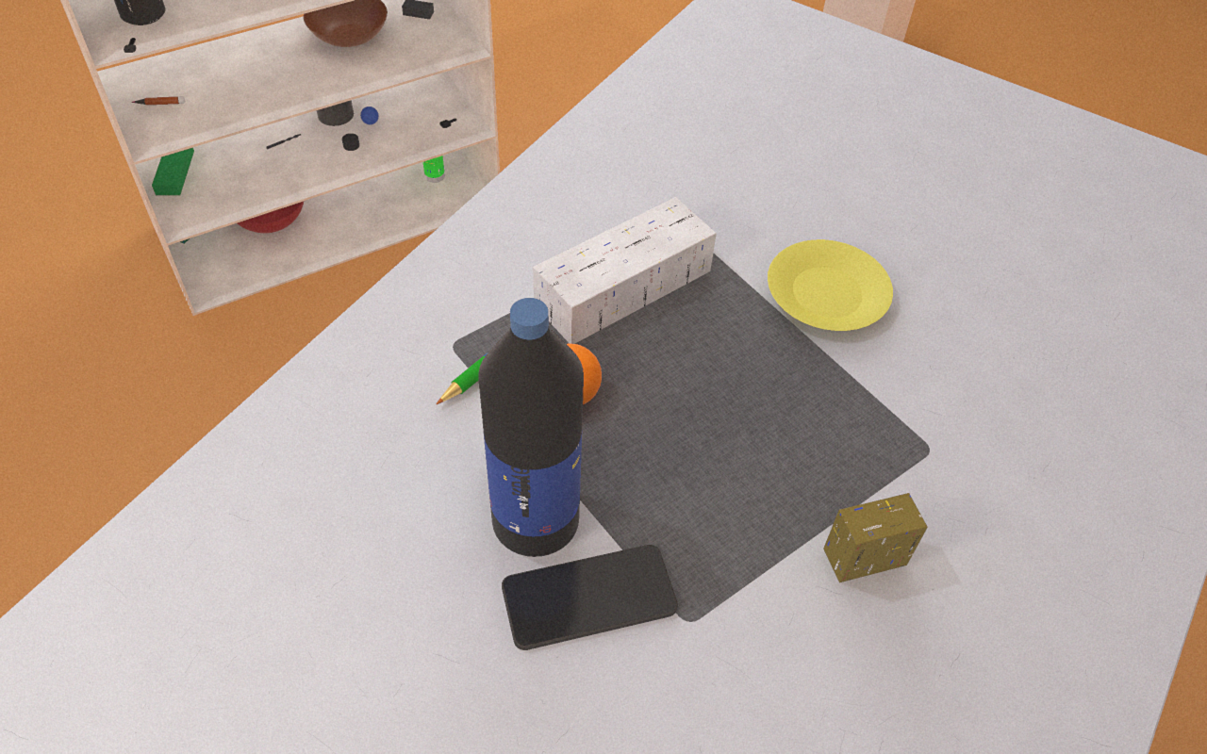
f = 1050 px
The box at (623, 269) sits 118.7 centimeters from the camera.
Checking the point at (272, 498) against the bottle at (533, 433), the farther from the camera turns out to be the point at (272, 498).
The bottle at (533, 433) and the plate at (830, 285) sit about 54.6 centimeters from each other.
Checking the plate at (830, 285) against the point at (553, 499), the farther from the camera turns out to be the plate at (830, 285).
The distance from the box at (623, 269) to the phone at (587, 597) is 38.5 centimeters.
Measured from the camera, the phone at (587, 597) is 99.4 centimeters away.
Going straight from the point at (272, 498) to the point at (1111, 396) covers 92.2 centimeters.
